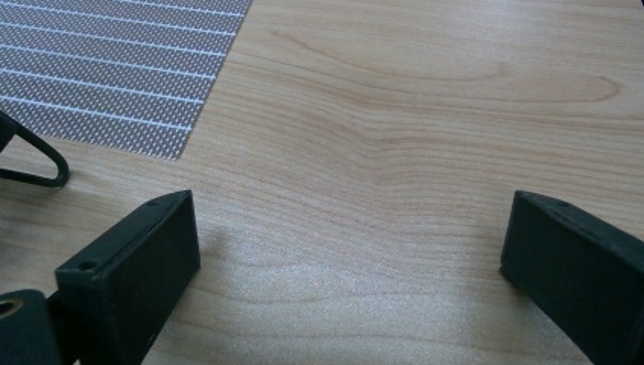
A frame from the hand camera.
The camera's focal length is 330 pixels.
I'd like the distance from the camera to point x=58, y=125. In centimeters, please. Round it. 12 centimeters
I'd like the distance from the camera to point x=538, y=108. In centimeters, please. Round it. 12 centimeters
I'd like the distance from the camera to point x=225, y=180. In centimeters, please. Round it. 11 centimeters
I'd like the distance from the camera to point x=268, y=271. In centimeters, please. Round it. 10 centimeters
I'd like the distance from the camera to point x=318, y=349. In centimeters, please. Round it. 9 centimeters
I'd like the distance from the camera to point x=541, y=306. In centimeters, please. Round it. 7 centimeters
